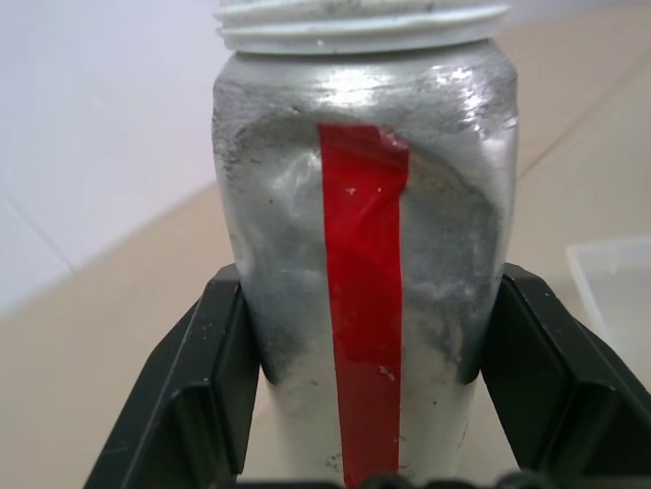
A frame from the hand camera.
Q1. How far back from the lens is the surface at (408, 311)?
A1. 65 millimetres.

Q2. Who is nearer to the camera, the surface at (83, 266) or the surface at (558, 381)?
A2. The surface at (558, 381).

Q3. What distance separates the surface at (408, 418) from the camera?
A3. 79 millimetres.

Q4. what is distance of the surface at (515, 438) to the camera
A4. 75 millimetres.

